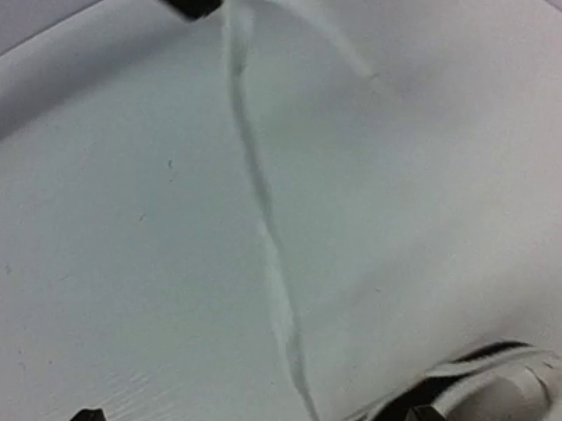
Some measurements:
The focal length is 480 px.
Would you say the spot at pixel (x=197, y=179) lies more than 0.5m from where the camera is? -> No
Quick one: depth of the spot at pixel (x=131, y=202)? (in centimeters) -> 36.8
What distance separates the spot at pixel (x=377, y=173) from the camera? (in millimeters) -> 351
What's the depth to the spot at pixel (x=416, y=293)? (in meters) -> 0.298
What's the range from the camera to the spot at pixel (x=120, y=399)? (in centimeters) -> 28.5
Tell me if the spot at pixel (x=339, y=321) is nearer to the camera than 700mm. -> Yes
